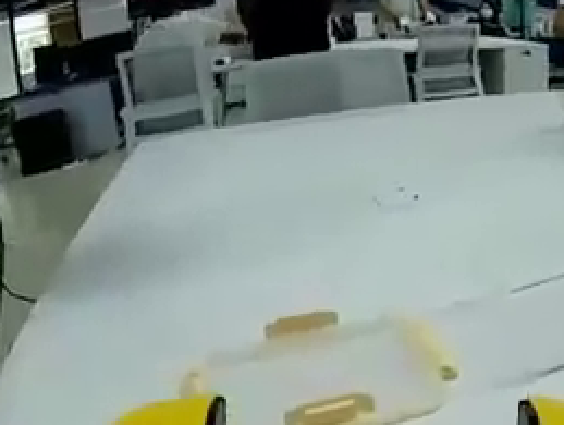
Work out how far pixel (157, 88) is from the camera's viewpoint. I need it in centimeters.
about 254.1cm
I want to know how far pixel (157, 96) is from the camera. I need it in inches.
about 101.0in
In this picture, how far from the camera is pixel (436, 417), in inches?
about 11.2in
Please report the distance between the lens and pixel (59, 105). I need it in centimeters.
about 438.3cm
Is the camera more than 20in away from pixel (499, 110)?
yep
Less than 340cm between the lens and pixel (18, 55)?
nope
